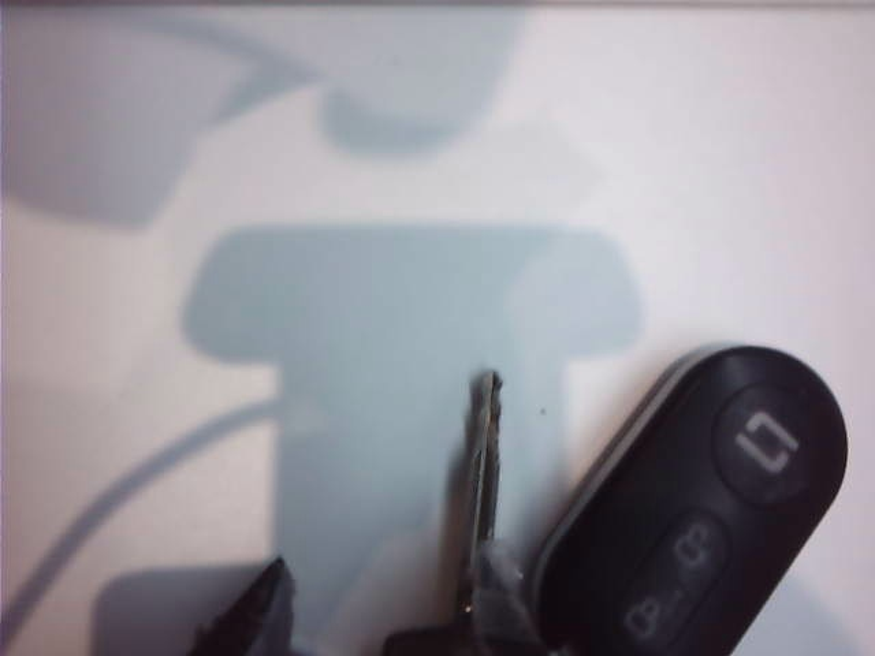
**Question:** A box must be placed so both the fob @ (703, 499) and the thin key @ (439, 636) are to its left in the image. Which one should it sit just beside, the thin key @ (439, 636) or the fob?
**Answer:** the fob

**Question:** To push the thin key @ (439, 636) closer to the fob, which way in the camera image should the gripper shove it, left or right?
**Answer:** right

